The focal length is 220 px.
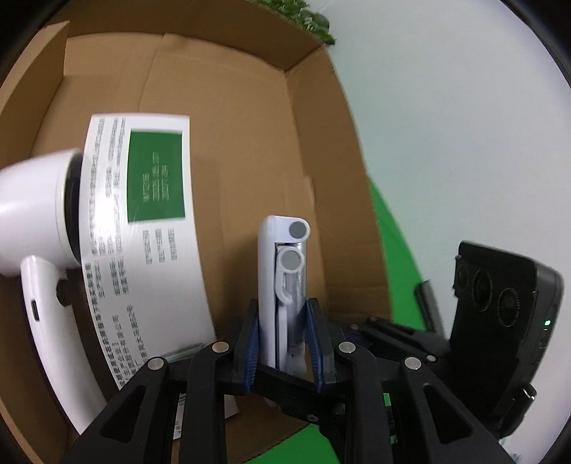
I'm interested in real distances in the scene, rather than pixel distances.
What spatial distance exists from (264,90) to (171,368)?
0.268 m

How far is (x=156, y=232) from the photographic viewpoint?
0.302ft

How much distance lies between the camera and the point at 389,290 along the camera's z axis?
173mm

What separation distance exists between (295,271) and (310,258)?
0.111m

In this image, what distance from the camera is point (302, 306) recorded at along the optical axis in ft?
0.372

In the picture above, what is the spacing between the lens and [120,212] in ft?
0.260

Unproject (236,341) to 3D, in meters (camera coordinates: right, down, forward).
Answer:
(-0.022, 0.042, 0.086)

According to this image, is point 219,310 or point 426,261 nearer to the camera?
point 219,310

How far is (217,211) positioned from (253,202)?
0.114 ft

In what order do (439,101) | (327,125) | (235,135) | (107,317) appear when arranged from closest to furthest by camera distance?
(107,317), (235,135), (327,125), (439,101)

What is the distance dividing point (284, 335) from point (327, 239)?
127 mm

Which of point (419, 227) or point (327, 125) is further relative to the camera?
point (419, 227)

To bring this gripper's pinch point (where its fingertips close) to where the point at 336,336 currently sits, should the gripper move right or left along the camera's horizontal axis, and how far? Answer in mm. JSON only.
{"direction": "right", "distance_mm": 23}

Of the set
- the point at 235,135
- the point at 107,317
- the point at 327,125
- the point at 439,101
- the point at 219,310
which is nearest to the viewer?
the point at 107,317

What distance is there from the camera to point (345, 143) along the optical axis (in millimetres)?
191

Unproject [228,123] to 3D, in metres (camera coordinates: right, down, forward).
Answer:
(-0.052, -0.111, 0.171)

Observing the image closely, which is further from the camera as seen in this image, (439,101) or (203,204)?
(439,101)

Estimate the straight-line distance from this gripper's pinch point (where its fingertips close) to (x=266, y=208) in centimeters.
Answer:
8.7

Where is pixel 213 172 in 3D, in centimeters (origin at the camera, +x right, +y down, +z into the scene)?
(-5.7, -5.7, 15.7)

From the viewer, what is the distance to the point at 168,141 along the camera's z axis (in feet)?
0.321

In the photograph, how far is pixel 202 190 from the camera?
149 millimetres

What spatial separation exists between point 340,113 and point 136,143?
7.51 inches

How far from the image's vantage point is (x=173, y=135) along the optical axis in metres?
0.101

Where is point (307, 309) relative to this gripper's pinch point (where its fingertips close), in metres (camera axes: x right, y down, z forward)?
(0.012, 0.000, -0.019)

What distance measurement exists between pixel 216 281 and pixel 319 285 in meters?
0.108

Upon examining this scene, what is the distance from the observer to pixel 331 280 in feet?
0.701

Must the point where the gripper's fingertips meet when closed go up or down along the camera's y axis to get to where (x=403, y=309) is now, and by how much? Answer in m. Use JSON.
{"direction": "down", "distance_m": 0.089}
